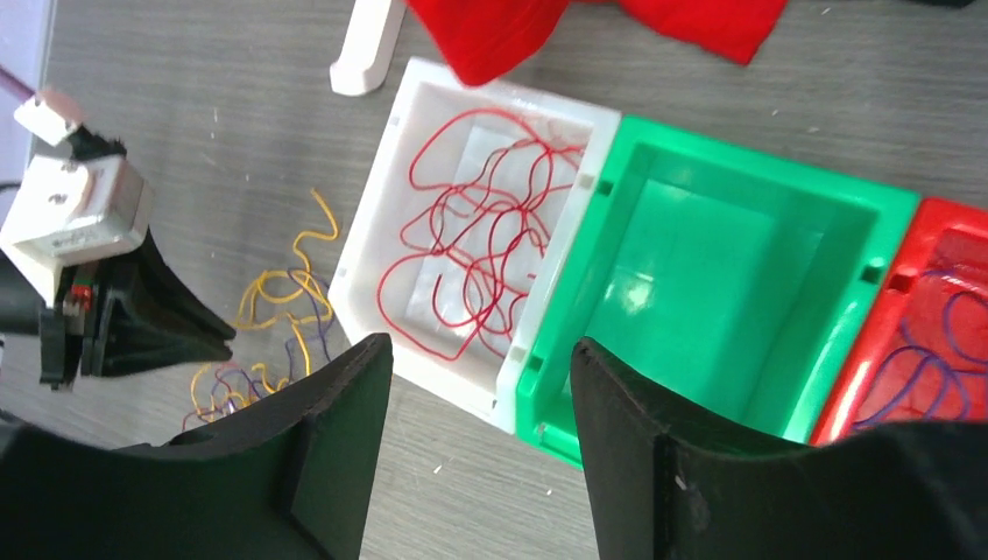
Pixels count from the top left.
Prompt: The gripper must shift which way to line up with the white bin at pixel (502, 261), left or right? Reply in plain English.
Response: For the white bin at pixel (502, 261), it's right.

Prompt: is the red plastic bin at pixel (914, 372) on the gripper's right side
Answer yes or no.
Response: yes

Prompt: how far is the white bin at pixel (502, 261) in front of gripper along the direction its pointing
(in meters) Reply in plain English.
Response: Something like 0.141 m.

Prompt: How far in the gripper's pointing direction does the red plastic bin at pixel (914, 372) lie beyond the fingertips (meters)? Reply in plain English.
Response: I'd say 0.045 m.

